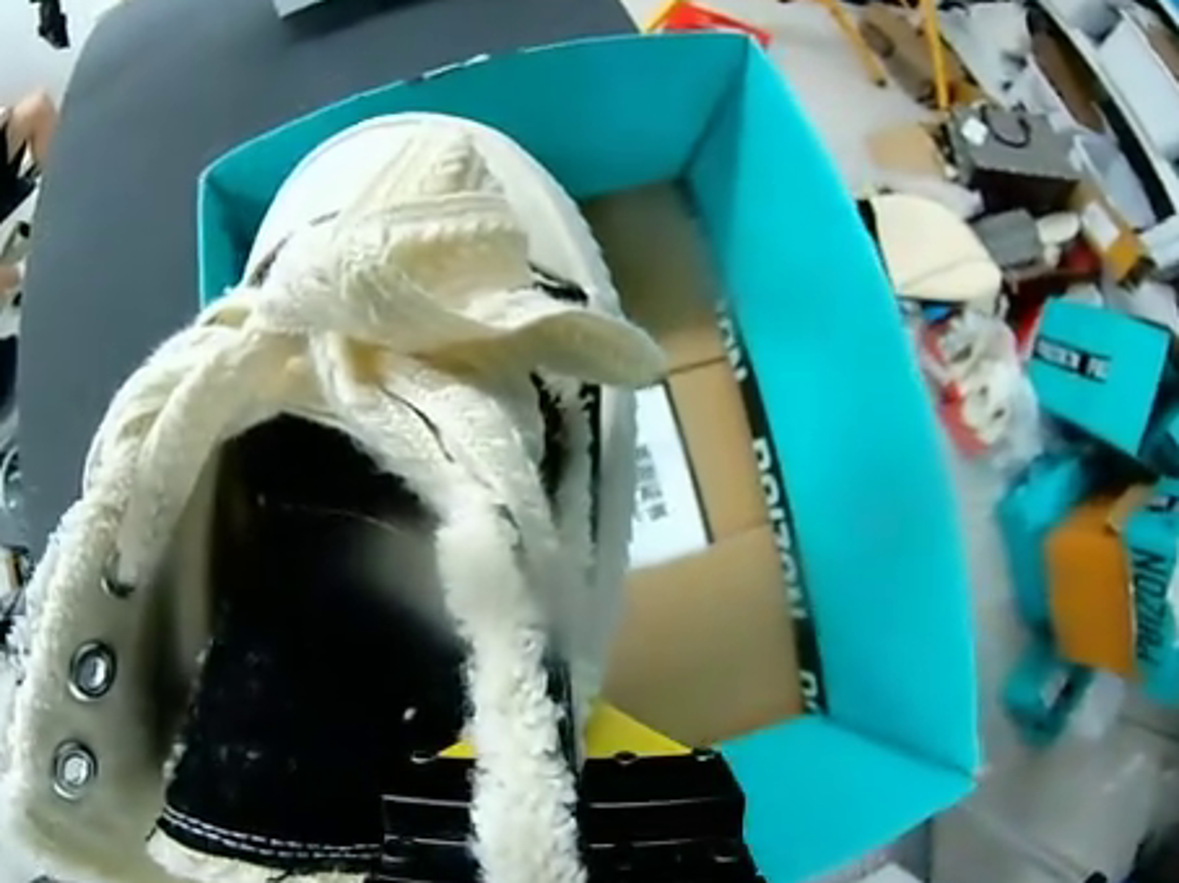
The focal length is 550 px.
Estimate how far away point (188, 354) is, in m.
0.069
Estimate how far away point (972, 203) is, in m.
0.920
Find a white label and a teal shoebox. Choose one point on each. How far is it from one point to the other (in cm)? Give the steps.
White label: pixel (666, 531), depth ≈ 34.1 cm
Teal shoebox: pixel (689, 107), depth ≈ 25.1 cm
Gap in the image plane ≈ 24.5 cm
Depth gap = 34.1 - 25.1 = 9.0 cm
Distance = sqrt(gap in the image plane^2 + depth gap^2) = sqrt(24.5^2 + 9.0^2) = 26.1 cm
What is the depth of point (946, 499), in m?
0.191
